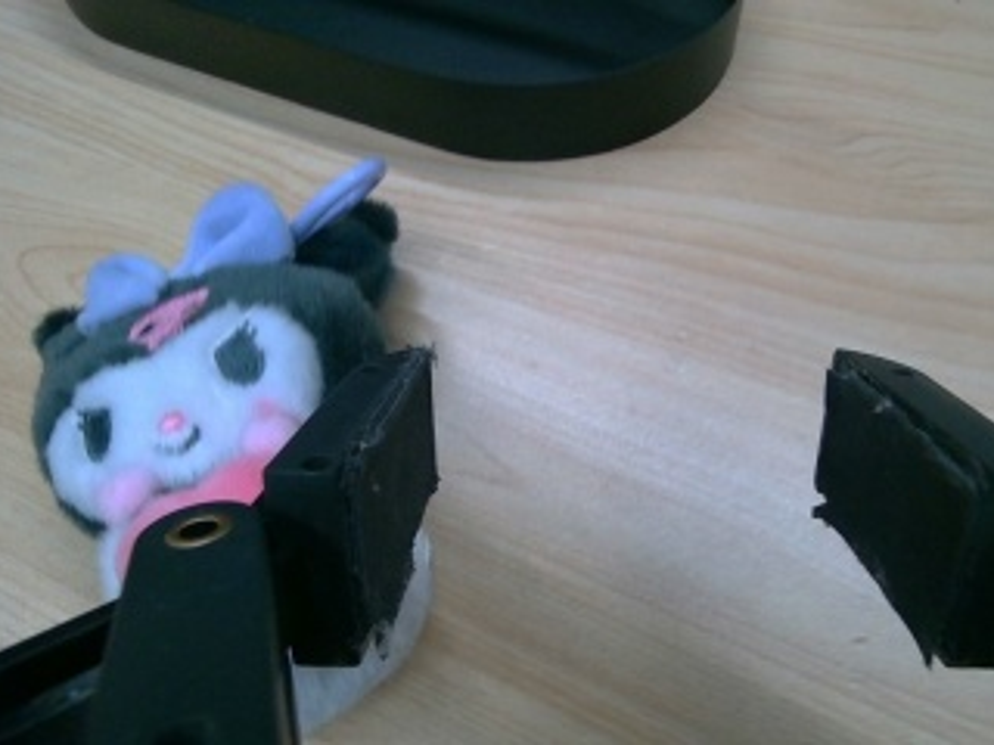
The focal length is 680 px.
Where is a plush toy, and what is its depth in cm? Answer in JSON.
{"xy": [203, 349], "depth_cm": 13.1}
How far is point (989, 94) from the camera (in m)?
0.236
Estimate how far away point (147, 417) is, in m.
0.127
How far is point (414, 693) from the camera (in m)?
0.142
